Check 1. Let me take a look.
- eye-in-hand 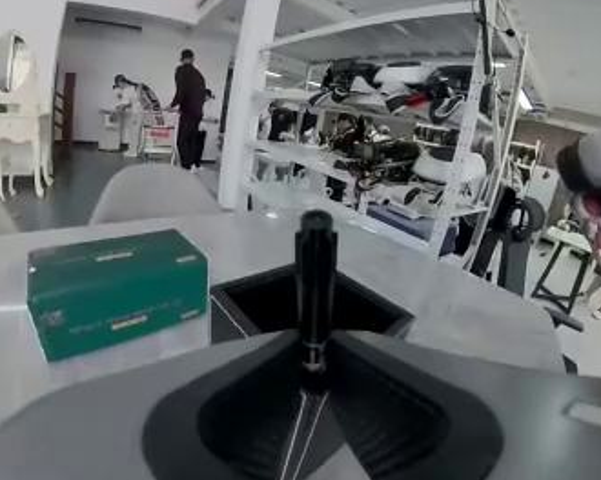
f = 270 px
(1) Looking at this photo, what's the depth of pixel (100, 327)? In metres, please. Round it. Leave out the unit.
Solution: 0.2
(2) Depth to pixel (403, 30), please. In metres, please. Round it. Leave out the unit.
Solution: 1.1
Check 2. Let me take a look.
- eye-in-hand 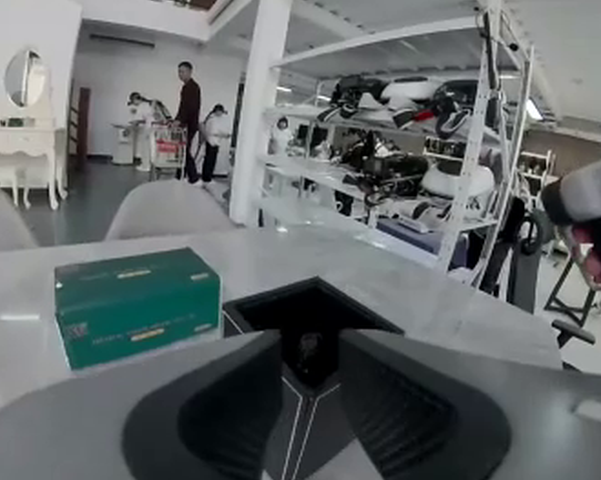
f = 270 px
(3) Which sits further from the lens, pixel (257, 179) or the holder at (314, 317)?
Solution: pixel (257, 179)
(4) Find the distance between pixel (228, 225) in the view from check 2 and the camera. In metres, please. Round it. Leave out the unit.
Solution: 0.8
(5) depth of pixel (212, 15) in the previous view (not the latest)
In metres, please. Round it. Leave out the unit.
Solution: 3.2
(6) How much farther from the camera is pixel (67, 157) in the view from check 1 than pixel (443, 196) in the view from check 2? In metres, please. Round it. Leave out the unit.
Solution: 2.3
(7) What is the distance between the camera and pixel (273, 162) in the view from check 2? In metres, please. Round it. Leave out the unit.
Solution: 2.3
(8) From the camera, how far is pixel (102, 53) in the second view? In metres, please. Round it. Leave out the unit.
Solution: 3.6
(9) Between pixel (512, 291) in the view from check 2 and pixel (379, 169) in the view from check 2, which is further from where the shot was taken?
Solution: pixel (379, 169) in the view from check 2
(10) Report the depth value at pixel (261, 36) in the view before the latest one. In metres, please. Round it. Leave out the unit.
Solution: 2.1
